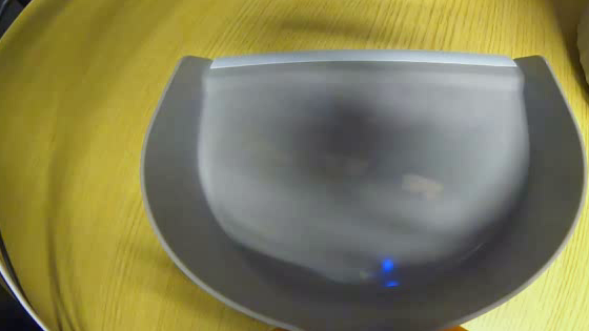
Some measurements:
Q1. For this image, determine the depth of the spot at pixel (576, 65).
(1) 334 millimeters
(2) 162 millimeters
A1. (2)

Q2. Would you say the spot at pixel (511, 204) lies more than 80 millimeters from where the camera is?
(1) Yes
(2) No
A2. (1)

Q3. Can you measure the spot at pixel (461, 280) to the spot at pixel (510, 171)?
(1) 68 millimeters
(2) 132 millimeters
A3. (1)

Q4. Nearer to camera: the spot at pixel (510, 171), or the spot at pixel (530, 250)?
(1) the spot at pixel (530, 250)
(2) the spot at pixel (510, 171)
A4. (1)

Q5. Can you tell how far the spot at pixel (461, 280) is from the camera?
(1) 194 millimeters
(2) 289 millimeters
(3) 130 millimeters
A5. (3)

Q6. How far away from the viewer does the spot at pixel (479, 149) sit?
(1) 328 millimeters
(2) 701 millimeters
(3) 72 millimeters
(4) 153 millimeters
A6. (4)

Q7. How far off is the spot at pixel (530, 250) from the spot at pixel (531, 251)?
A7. 1 millimeter

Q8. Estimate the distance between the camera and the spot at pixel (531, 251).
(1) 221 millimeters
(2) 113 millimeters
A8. (2)

